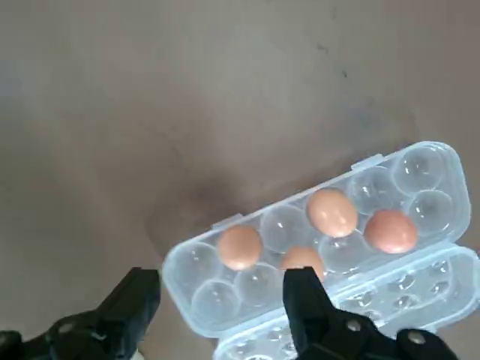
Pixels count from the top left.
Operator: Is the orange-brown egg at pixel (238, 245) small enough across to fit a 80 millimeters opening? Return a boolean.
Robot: true
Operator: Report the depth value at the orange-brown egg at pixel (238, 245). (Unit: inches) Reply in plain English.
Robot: In camera coordinates, the orange-brown egg at pixel (238, 245) has a depth of 10.5 inches.
